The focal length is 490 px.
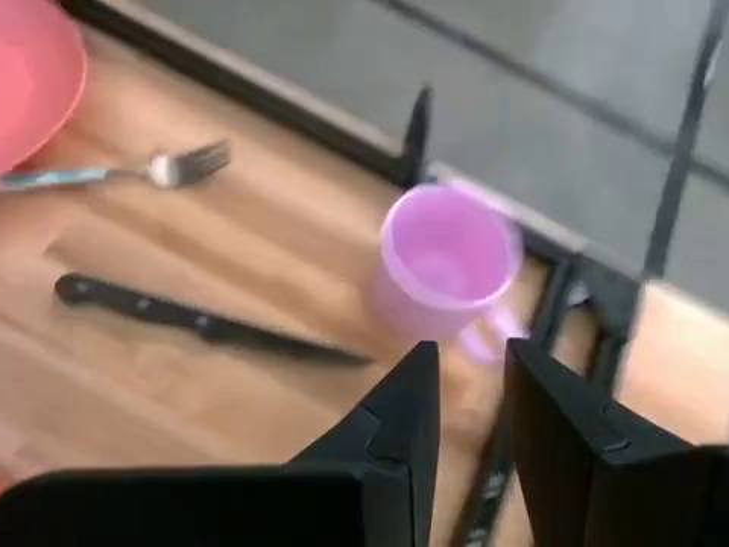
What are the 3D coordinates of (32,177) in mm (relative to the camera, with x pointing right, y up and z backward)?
(-231, 68, -373)

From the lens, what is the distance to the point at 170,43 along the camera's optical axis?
1.432 feet

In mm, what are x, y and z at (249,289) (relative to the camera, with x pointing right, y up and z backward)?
(-82, -12, -370)

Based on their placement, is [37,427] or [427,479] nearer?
[427,479]

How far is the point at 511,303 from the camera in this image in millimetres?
394

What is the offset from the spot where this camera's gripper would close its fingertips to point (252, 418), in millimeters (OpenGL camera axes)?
(-96, -77, -228)

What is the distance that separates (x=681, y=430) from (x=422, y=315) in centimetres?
23.5

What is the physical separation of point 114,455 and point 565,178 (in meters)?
1.557

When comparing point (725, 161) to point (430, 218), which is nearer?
point (430, 218)

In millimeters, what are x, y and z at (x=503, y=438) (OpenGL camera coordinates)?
(100, -118, -343)

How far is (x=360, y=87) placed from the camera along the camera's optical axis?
1.592 metres

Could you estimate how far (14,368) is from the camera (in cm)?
33.0

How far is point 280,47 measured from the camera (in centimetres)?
160.9

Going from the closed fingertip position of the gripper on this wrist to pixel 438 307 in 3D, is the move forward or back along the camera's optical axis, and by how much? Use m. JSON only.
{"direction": "forward", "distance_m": 0.190}

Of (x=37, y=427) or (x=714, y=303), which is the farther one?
(x=714, y=303)

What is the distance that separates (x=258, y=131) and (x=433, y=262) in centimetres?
18.3

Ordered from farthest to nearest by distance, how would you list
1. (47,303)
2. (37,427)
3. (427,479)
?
(47,303), (37,427), (427,479)

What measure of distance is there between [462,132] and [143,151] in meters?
1.326

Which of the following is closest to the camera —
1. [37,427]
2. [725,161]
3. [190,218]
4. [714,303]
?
[37,427]

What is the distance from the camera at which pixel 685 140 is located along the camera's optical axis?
5.736 feet

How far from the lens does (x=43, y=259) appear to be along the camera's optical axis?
36.0 cm

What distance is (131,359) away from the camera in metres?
0.341

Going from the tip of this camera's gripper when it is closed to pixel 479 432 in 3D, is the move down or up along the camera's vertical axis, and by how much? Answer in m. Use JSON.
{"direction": "down", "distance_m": 0.096}

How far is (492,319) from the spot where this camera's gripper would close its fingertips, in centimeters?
29.0

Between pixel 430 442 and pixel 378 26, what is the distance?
1870mm

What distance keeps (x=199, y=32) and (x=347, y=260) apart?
1487mm

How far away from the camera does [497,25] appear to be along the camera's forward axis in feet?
6.019
